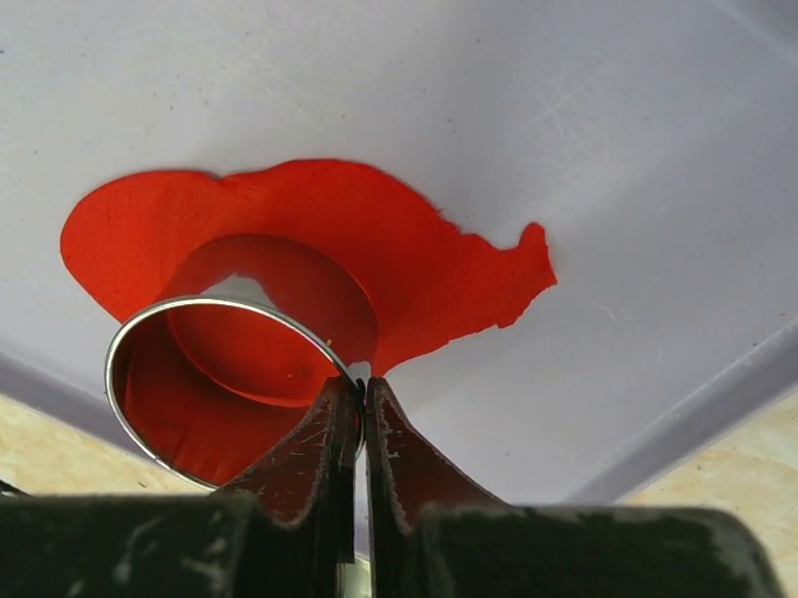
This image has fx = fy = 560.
Q1. Relative to the gripper, how far over to the left or right is the dough near (446,254)?
A1. 2.4 cm right

Q2. Suppose you drive the end effector forward by 6 cm. Would you still come up short of the lilac board near (499,88)? Yes or no?
A2. No

